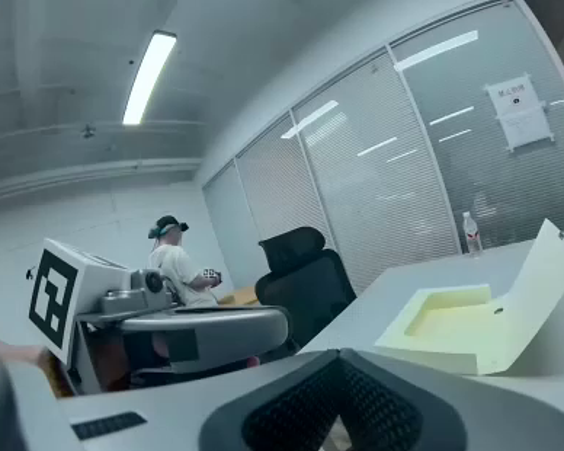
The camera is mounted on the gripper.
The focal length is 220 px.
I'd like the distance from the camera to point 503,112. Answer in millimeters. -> roughly 818 millimeters
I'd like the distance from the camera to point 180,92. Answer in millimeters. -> roughly 2708 millimeters
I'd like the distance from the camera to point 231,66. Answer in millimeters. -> roughly 2511 millimeters
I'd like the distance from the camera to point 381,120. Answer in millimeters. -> roughly 1410 millimeters
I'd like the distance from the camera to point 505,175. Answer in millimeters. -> roughly 880 millimeters
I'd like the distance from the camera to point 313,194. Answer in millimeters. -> roughly 1924 millimeters
